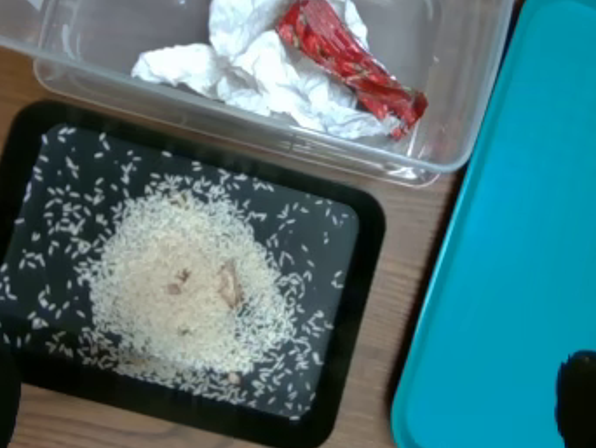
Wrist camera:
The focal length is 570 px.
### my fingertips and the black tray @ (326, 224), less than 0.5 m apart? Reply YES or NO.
YES

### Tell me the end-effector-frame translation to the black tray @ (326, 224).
right: 0.027 m / down: 0.156 m / forward: 0.304 m

